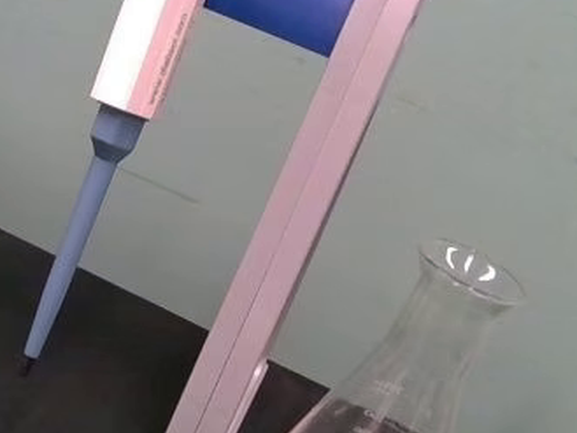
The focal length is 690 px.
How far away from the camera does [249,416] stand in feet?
1.256

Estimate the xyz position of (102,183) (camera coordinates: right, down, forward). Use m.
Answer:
(-0.068, -0.012, 0.247)

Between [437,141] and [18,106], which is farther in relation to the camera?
[18,106]

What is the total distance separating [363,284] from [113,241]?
281 mm

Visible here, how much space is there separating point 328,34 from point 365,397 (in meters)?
0.139

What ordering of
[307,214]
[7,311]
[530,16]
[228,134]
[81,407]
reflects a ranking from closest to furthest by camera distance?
[307,214] < [81,407] < [7,311] < [530,16] < [228,134]

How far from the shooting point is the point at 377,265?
675mm

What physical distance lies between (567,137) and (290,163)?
429 millimetres

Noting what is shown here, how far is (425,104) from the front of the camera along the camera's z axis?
626 millimetres

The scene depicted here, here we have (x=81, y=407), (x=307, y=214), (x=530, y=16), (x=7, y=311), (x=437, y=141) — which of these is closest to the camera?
(x=307, y=214)

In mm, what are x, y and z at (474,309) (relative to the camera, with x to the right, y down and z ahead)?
(67, 34, 256)

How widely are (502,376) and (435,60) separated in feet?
0.996

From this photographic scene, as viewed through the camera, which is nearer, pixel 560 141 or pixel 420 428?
pixel 420 428

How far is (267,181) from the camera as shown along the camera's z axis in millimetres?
692

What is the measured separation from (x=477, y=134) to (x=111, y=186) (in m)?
0.375

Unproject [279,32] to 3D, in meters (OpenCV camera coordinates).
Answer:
(-0.004, -0.068, 0.259)

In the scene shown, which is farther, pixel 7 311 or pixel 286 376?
pixel 286 376

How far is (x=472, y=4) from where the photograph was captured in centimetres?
59.7

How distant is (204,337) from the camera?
1.440 ft

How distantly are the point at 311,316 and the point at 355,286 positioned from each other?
2.22 inches

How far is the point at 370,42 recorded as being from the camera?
24.3 cm

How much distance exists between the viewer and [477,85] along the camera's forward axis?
61.2cm

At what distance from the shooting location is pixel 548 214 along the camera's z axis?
628 mm
